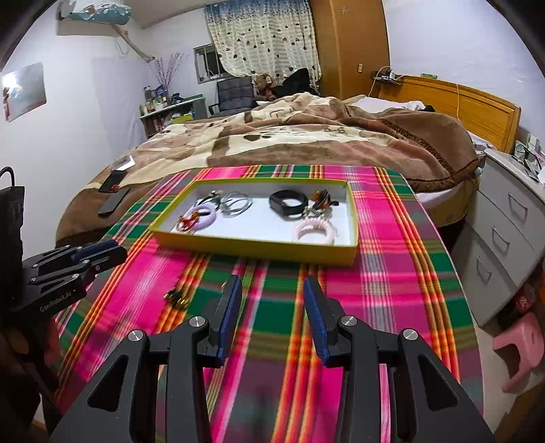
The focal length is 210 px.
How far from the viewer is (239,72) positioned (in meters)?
2.016

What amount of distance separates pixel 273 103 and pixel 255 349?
1540 millimetres

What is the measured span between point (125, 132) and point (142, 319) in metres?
2.341

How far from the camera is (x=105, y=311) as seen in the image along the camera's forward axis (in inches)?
7.84

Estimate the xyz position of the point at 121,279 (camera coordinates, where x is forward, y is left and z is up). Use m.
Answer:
(0.242, 0.219, -0.075)

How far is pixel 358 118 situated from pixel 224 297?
1.163 metres

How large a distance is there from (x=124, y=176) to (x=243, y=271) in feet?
2.692

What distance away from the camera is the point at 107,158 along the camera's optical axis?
4.739ft

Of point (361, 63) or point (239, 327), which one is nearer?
point (239, 327)

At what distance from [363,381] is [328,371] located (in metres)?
0.124

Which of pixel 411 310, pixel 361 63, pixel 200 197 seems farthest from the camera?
pixel 361 63

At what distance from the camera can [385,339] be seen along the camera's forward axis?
6.8cm

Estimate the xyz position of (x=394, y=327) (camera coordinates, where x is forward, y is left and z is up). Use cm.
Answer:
(16.1, -12.0, -9.6)

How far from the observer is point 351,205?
0.278m

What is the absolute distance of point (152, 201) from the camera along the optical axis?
0.412 m

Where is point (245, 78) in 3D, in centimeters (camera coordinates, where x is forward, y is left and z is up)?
(203.7, 30.8, 180.8)

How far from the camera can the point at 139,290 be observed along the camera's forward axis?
228 millimetres

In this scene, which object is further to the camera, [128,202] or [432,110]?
[432,110]

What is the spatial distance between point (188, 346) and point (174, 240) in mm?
235

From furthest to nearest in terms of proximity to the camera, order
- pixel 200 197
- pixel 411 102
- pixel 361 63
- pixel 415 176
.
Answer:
1. pixel 361 63
2. pixel 411 102
3. pixel 415 176
4. pixel 200 197

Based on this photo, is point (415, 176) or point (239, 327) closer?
point (239, 327)

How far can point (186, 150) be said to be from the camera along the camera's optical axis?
0.810m

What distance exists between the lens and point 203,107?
87.11 inches
